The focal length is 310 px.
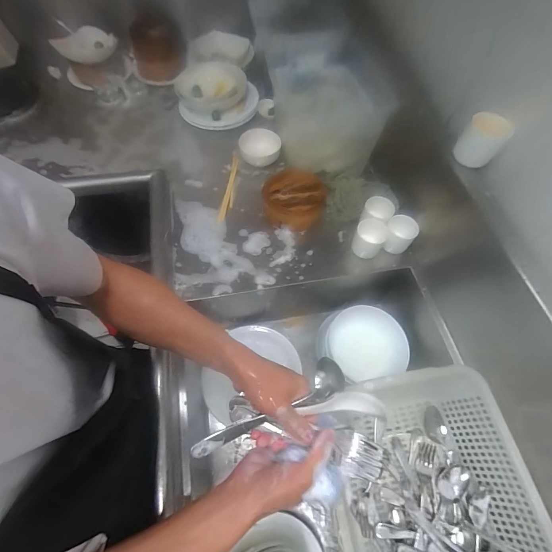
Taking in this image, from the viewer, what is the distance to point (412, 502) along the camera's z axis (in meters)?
0.540

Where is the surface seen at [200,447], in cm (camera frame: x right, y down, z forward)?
(-9.0, 20.6, 37.7)

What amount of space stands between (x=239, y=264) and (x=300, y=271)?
13.6 cm

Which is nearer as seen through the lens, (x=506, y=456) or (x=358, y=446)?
(x=358, y=446)

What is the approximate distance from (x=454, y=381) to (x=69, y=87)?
1362 mm

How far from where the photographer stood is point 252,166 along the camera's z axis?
0.850 meters

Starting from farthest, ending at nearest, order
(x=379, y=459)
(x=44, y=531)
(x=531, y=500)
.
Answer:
(x=531, y=500) > (x=379, y=459) > (x=44, y=531)

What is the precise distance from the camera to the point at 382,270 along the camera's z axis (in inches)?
28.71

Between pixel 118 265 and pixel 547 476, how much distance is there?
0.769 meters

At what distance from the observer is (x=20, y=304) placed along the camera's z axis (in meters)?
0.234

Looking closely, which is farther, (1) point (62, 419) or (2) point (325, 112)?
(2) point (325, 112)

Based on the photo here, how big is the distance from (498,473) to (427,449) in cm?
10.9

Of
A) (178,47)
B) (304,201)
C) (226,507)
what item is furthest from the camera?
(178,47)

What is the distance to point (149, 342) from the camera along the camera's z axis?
409 millimetres

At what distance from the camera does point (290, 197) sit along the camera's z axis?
2.478ft

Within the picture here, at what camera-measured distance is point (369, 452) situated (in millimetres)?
386

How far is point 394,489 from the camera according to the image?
55.6 cm

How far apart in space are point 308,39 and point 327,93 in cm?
17.3

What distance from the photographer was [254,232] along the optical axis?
0.750m

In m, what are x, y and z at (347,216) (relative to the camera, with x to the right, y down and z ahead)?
(0.177, -0.147, 0.774)

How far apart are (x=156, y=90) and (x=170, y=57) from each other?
13.2 centimetres

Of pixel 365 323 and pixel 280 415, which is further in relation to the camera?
pixel 365 323

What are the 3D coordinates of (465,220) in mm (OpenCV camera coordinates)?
(373, -108, 617)
